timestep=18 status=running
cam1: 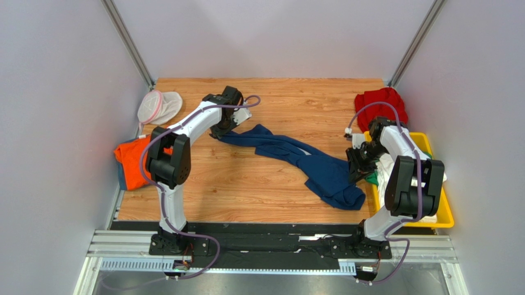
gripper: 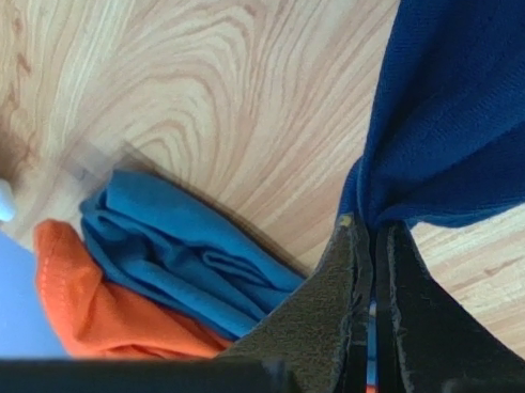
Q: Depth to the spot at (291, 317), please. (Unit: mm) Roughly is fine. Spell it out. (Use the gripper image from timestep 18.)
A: ninety millimetres
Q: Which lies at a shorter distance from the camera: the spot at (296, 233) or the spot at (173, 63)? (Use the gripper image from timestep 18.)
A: the spot at (173, 63)
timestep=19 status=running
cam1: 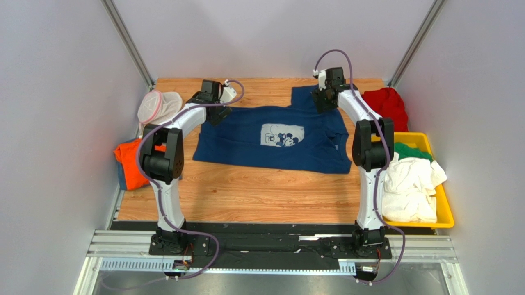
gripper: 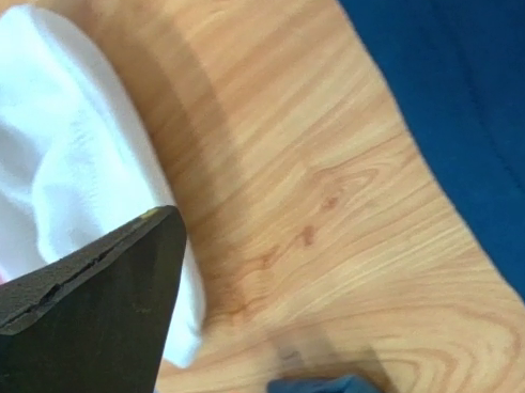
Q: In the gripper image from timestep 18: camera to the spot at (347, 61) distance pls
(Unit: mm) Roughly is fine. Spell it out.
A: two hundred eleven millimetres
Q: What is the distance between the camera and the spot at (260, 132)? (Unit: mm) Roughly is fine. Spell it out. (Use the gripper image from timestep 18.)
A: two hundred fifty-eight millimetres
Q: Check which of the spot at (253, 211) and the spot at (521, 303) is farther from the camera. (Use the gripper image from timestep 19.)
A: the spot at (253, 211)
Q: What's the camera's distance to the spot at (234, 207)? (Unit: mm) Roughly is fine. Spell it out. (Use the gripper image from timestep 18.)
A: three hundred five millimetres
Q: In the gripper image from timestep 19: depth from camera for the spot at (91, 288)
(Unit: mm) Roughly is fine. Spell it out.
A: one hundred nine millimetres
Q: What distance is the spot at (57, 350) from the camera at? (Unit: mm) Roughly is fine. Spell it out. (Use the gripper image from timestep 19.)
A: one hundred millimetres
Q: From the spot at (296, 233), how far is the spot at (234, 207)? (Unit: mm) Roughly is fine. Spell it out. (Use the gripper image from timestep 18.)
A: twenty-nine millimetres
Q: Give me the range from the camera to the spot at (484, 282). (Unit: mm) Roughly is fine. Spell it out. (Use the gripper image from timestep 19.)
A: two hundred twenty-seven millimetres
